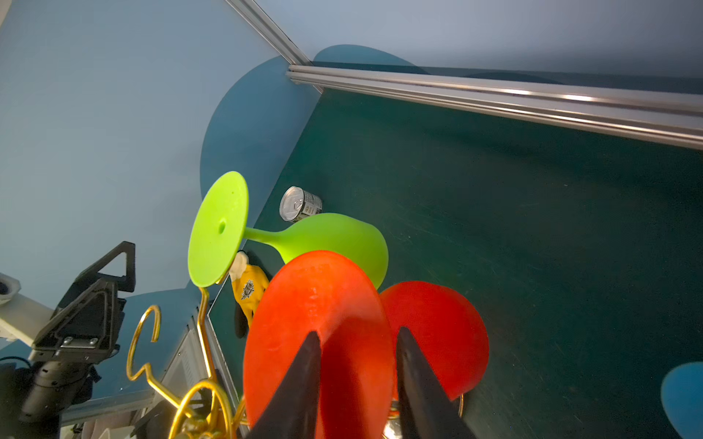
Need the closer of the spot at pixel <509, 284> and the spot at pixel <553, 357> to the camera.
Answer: the spot at pixel <553, 357>
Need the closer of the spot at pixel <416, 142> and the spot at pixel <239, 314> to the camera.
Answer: the spot at pixel <416, 142>
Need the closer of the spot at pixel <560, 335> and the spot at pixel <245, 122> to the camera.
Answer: the spot at pixel <560, 335>
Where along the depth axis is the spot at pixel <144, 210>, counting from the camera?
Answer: 23.0 in
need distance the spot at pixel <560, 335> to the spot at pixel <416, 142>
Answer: 12.7 in
